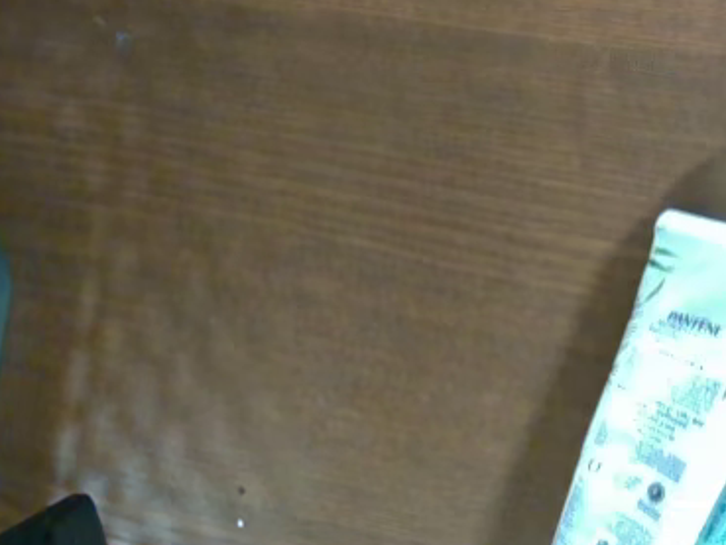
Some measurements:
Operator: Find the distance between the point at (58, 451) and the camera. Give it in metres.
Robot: 0.339 metres
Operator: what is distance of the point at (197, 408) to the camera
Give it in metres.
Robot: 0.318 metres
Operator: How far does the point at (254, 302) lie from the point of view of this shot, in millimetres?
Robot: 311 millimetres
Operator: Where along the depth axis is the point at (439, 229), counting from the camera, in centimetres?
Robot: 28.7 centimetres
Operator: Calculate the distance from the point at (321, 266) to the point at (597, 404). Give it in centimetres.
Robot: 13.9 centimetres
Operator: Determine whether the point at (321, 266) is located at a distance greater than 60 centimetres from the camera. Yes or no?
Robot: no
